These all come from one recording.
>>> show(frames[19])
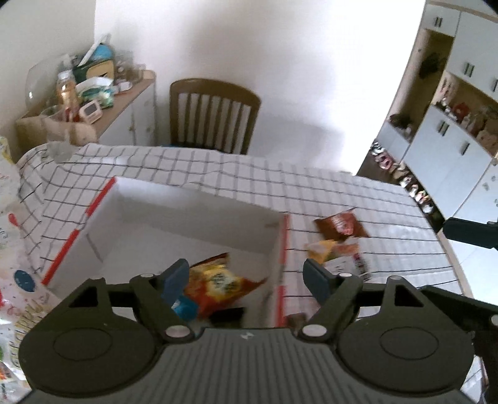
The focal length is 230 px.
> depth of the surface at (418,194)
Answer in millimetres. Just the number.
1985
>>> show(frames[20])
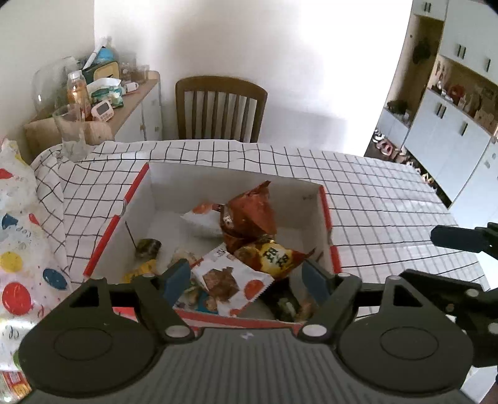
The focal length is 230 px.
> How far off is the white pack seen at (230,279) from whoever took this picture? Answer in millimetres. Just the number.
250
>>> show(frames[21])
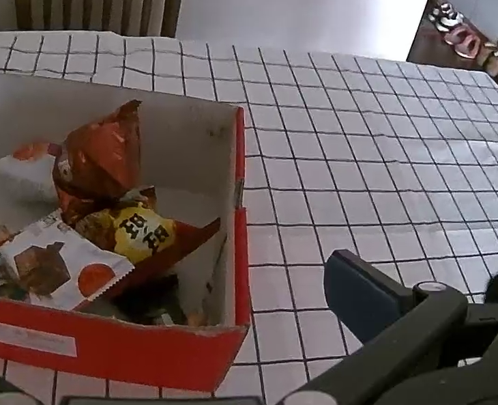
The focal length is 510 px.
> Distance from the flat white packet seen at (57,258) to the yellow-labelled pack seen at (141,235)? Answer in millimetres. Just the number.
63
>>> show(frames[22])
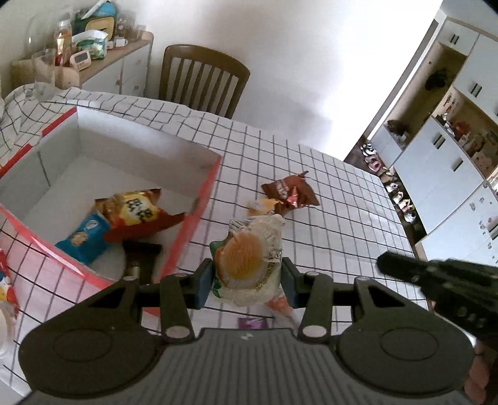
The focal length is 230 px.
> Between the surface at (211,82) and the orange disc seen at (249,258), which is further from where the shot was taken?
surface at (211,82)
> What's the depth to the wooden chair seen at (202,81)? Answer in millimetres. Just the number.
1008
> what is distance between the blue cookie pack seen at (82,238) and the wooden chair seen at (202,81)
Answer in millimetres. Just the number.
1016
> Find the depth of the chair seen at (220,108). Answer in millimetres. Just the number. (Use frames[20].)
1074
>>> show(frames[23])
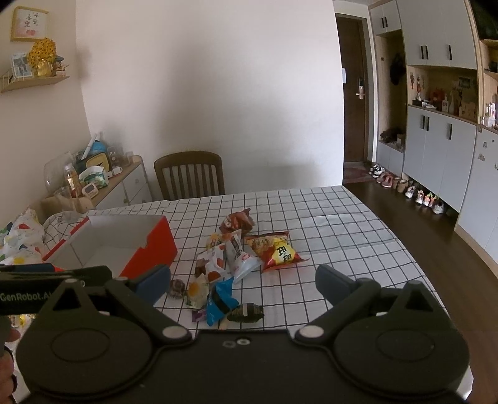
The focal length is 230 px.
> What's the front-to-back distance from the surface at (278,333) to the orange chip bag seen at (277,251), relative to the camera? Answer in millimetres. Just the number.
369
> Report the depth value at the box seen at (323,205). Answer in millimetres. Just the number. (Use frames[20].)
312
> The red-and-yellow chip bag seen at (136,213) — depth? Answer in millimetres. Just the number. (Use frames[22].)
253
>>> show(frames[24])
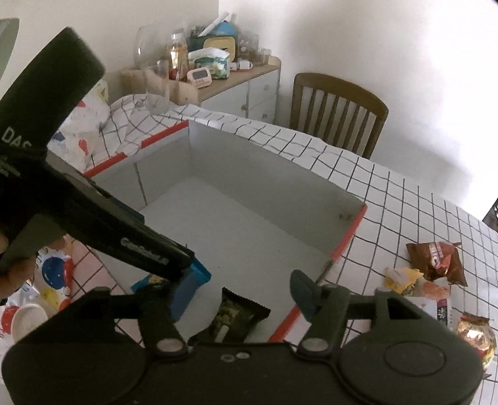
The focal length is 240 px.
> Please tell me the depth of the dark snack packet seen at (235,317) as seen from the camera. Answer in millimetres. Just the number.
214
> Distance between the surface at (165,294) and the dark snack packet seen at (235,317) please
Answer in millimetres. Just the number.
152
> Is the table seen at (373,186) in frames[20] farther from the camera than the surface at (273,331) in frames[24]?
Yes
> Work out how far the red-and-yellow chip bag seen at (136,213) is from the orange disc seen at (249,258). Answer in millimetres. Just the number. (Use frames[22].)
184
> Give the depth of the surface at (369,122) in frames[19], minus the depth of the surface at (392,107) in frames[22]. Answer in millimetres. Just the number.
-1187
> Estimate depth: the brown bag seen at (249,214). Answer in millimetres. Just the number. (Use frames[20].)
287
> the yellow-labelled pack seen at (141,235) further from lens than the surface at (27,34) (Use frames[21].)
No
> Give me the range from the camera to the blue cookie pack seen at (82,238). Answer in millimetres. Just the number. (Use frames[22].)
231
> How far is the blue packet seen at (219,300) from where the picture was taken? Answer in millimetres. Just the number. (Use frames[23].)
352
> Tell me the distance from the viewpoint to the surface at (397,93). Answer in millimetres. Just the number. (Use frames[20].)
2339
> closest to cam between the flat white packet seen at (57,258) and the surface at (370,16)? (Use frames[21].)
flat white packet seen at (57,258)
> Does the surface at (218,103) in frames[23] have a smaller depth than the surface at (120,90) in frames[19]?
No
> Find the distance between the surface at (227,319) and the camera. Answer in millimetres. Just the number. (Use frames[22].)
277
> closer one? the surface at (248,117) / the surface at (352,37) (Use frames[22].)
surface at (352,37)
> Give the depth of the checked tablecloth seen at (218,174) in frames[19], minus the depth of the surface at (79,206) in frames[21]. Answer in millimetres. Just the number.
143
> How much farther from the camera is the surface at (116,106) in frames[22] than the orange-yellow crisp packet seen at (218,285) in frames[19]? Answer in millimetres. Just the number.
191
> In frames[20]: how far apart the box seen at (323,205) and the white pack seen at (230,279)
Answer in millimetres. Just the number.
162
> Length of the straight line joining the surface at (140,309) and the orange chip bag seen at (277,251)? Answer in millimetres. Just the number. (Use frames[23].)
377
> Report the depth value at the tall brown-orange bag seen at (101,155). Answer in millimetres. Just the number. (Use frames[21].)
351
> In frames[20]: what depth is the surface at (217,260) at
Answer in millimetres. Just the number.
277
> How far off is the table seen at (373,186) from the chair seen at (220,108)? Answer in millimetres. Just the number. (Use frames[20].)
824
